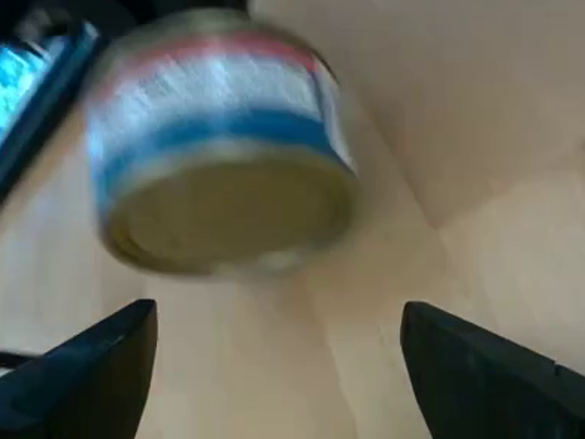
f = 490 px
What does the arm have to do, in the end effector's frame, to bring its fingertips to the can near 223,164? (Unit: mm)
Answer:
It's 14 millimeters to the left, 33 millimeters up and 16 millimeters forward in the gripper's frame.
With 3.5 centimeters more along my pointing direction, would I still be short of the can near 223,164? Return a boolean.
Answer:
False
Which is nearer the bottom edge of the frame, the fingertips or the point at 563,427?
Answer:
The point at 563,427 is nearer the bottom of the frame than the fingertips.
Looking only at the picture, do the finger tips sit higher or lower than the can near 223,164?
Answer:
In the picture, the finger tips appear lower than the can near 223,164.
